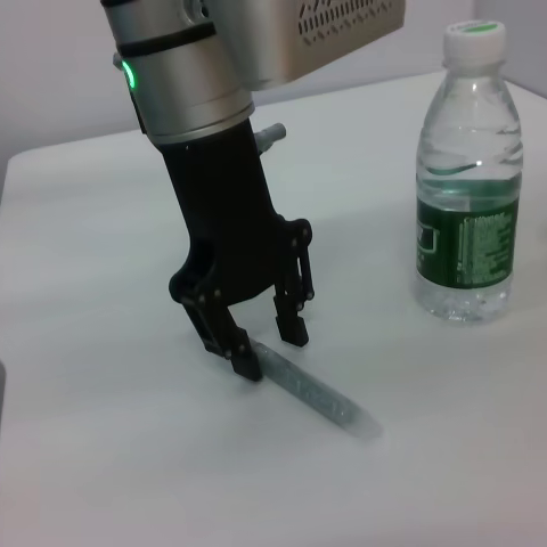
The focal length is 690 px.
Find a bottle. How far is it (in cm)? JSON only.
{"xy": [470, 148], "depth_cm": 38.5}
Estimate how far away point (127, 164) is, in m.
0.747
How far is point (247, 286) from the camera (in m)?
0.368
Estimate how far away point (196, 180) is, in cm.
33.6
